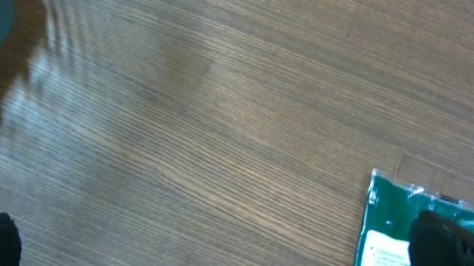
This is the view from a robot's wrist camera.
### Relative to my gripper, is the large dark green packet at column 391, row 251 on the left or the right?
1: right
2: left
1

### What's the remaining forward stroke to the large dark green packet at column 391, row 251?
1: 4.8 inches
2: 7.3 inches
1

### How far is the large dark green packet at column 391, row 251 from the tool's pointing line, up or down, in the wrist camera image?
1: up: 5.5 inches
2: down: 5.5 inches
2

